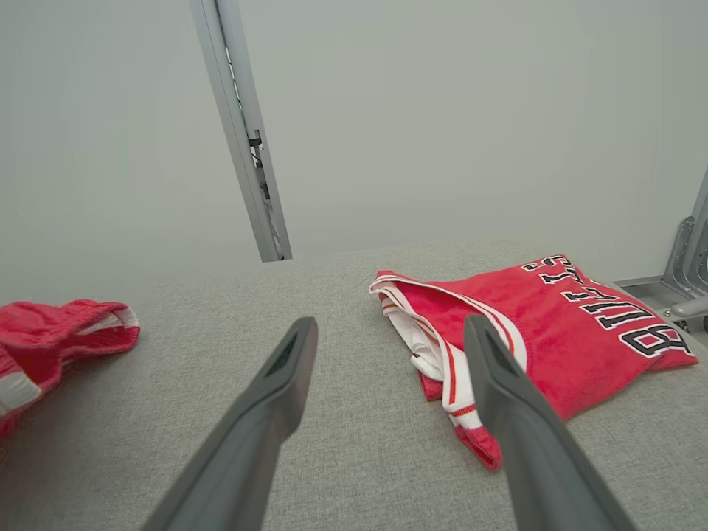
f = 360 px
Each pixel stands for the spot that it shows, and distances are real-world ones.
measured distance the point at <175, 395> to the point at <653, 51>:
93.6 centimeters
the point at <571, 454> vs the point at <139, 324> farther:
the point at <139, 324>
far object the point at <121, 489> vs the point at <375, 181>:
the point at <375, 181>
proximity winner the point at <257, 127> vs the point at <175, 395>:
the point at <175, 395>
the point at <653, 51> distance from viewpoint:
63.4 centimeters
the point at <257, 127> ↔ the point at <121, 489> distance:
58.4 centimeters
